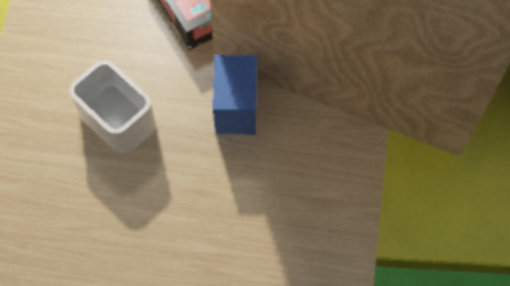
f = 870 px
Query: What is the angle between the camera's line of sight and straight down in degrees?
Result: 25
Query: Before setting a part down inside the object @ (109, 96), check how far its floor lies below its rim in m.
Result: 0.048
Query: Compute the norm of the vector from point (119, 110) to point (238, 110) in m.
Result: 0.140
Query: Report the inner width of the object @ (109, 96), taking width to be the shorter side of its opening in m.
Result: 0.046
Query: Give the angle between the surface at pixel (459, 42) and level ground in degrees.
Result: 90
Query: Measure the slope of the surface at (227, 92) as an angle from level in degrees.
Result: 0
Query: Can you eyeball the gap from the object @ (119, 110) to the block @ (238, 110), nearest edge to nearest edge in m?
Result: 0.062
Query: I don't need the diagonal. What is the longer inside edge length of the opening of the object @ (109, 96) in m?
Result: 0.068
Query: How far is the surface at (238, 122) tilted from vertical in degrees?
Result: 0
